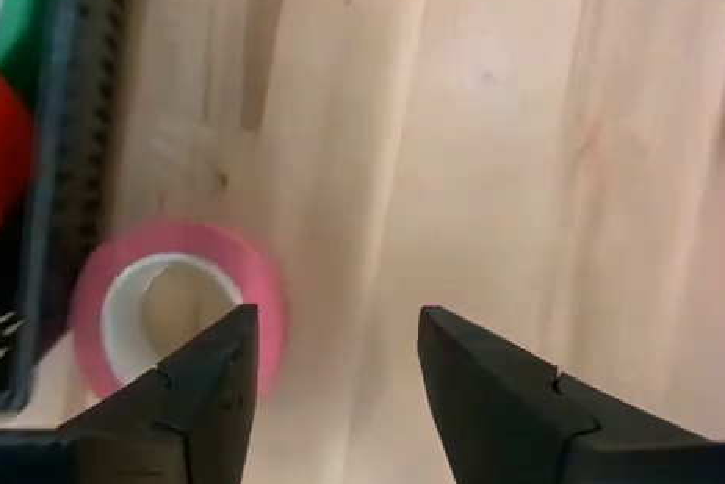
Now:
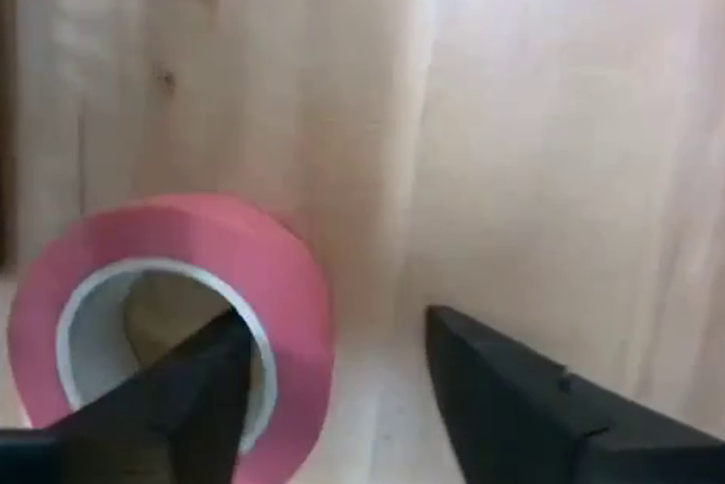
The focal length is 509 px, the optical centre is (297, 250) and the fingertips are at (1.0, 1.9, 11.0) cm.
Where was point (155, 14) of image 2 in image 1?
[219, 139]
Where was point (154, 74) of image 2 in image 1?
[214, 174]
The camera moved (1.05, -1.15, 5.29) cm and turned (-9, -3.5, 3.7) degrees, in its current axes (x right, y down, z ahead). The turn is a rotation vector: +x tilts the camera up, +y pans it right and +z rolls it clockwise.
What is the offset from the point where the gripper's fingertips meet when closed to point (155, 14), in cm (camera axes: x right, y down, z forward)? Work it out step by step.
Match in image 1: (219, 139)
Lens distortion: small
Corrected for the turn = (219, 139) rotated by (9, 3.5, -3.7) degrees = (238, 57)
Shift in x = 238 - 155 = 83 px
Pixels from centre = 238 - 297 = -59 px
Depth = (focal length * move right - pixels from centre * move ahead) / shift = (509 * 1.05 - (-59) * 5.29) / 83 = (534.45 - (-312.11)) / 83 = 846.56 / 83 = 10.2 cm
Right of the camera = (x - centre x) * depth / focal length = (155 - 297) * 10.2 / 509 = -2.8 cm
Down from the camera = (y - centre y) * depth / focal length = (14 - 250) * 10.2 / 509 = -4.7 cm
Offset = (right, down, depth) - fingertips = (-2.8, -4.7, 10.2) - (1.0, 1.9, 11.0) = (-3.8, -6.6, -0.8) cm
If I closed now, would that point be between the fingertips? no
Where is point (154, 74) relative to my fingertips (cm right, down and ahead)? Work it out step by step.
Match in image 1: (214, 174)
Lens distortion: small
Corrected for the turn = (214, 174) rotated by (9, 3.5, -3.7) degrees = (236, 95)
Shift in x = 236 - 154 = 82 px
Pixels from centre = 236 - 297 = -61 px
Depth = (focal length * move right - pixels from centre * move ahead) / shift = (509 * 1.05 - (-61) * 5.29) / 82 = (534.45 - (-322.69)) / 82 = 857.14 / 82 = 10.5 cm
Right of the camera = (x - centre x) * depth / focal length = (154 - 297) * 10.5 / 509 = -2.9 cm
Down from the camera = (y - centre y) * depth / focal length = (74 - 250) * 10.5 / 509 = -3.6 cm
Offset = (right, down, depth) - fingertips = (-2.9, -3.6, 10.5) - (1.0, 1.9, 11.0) = (-3.9, -5.5, -0.5) cm
If I closed now, would that point be between the fingertips? no
